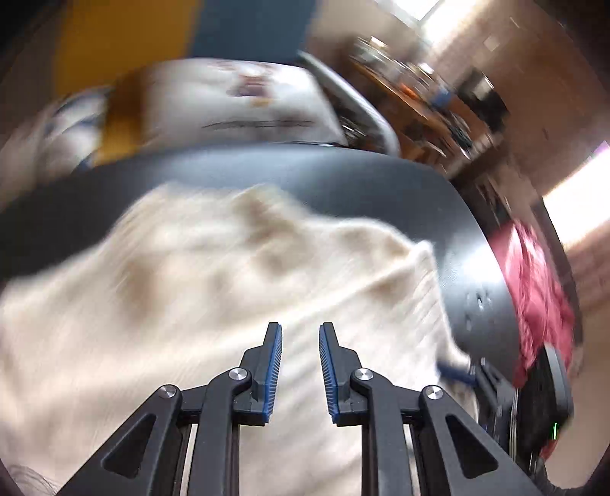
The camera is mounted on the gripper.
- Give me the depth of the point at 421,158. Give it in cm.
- 111.5 cm
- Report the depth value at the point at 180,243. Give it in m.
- 0.172 m
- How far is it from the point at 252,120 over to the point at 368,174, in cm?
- 30.5 cm
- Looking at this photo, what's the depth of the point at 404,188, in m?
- 0.387 m
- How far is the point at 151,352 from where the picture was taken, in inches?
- 5.1 in
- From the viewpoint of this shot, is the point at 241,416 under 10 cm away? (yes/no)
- yes
